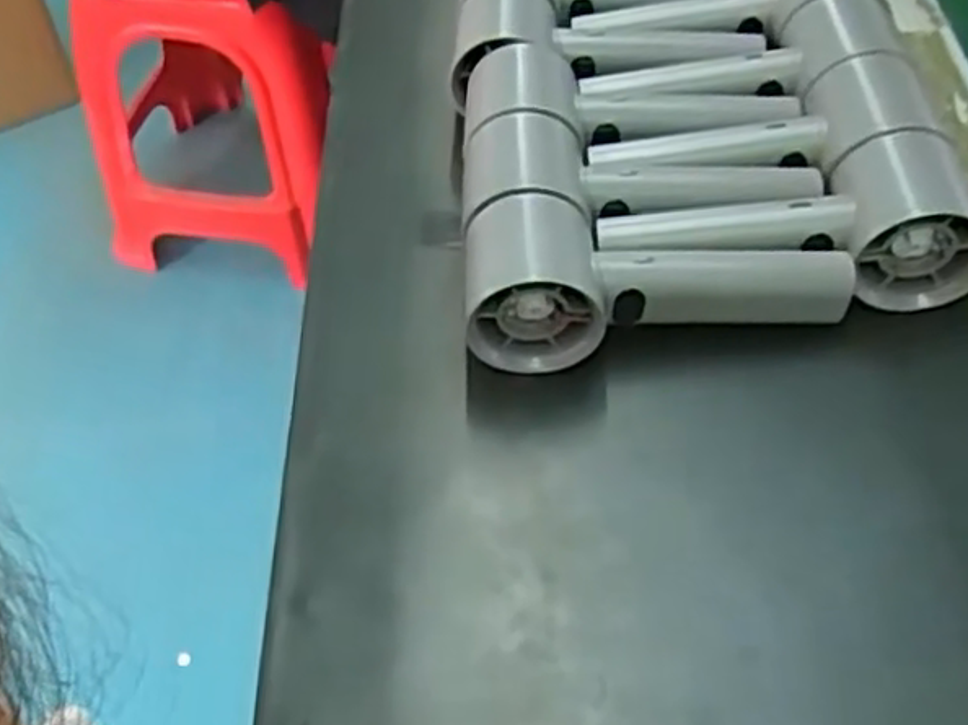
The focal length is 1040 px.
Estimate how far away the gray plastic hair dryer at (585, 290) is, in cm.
44.1
